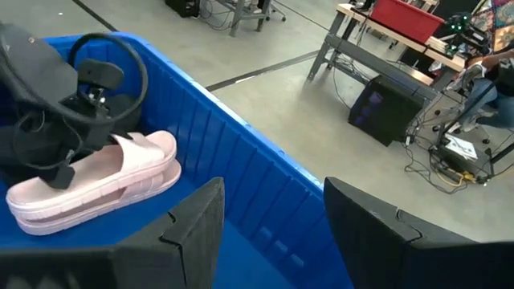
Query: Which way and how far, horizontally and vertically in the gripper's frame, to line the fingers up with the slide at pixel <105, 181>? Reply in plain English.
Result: In the gripper frame, pointing the fingers straight at the slide at pixel <105, 181> calls for a shift of 23.7 cm to the left and 13.5 cm down.
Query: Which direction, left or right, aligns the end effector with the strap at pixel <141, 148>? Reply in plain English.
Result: The strap at pixel <141, 148> is positioned to the gripper's left.
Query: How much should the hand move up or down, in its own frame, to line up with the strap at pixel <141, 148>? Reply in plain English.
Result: The TCP, moving up or down in the end effector's frame to center on the strap at pixel <141, 148>, needs to go 9.9 cm down.
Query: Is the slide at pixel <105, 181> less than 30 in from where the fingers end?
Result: Yep.
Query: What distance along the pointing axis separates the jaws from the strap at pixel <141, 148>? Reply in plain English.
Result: The fingertips would draw even with the strap at pixel <141, 148> after a forward move of 28.9 cm.
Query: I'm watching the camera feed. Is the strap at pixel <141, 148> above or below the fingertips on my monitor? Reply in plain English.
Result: In the image, the strap at pixel <141, 148> is above the fingertips.
